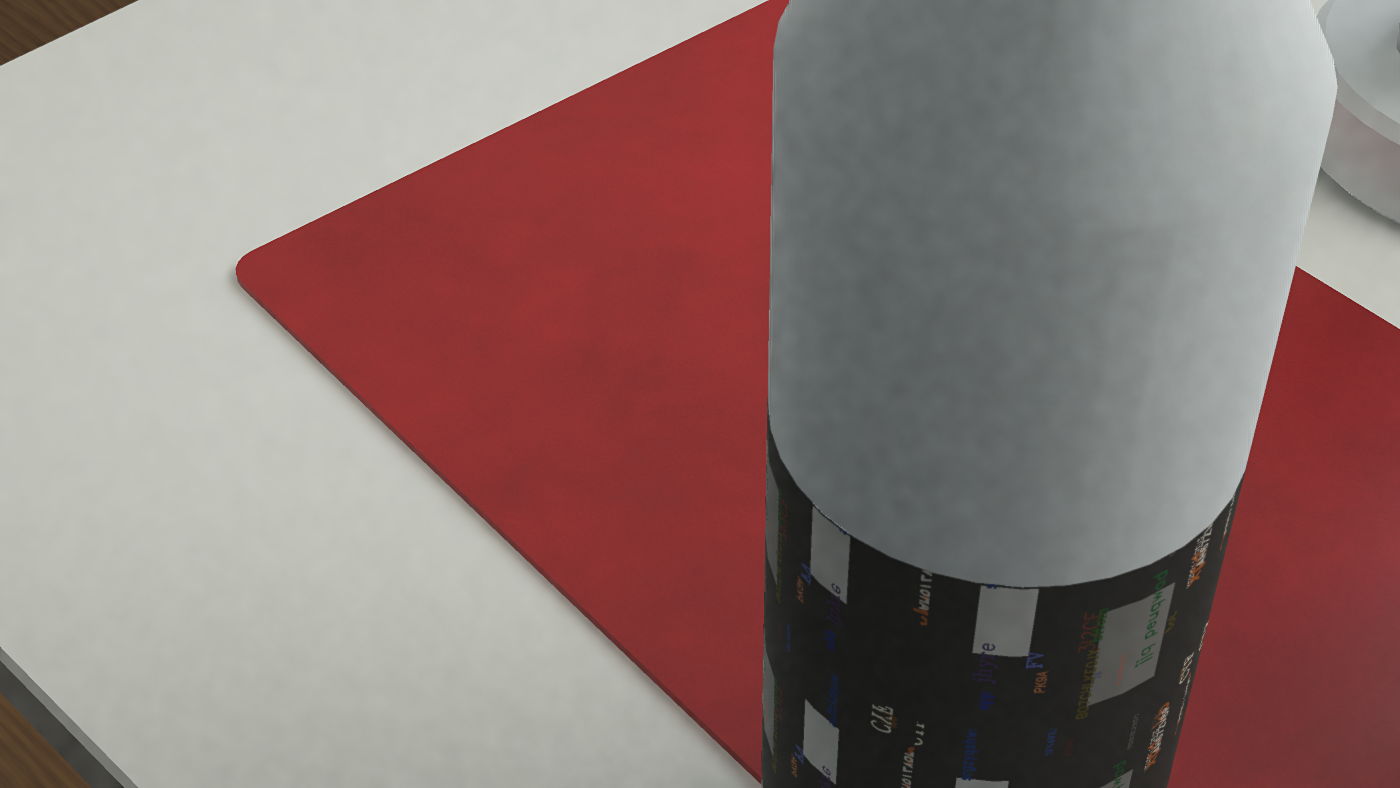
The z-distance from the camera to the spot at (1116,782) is sixteen inches.
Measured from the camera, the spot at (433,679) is twenty-one inches away.
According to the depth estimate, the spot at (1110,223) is twelve inches from the camera.
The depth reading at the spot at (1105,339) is twelve inches.
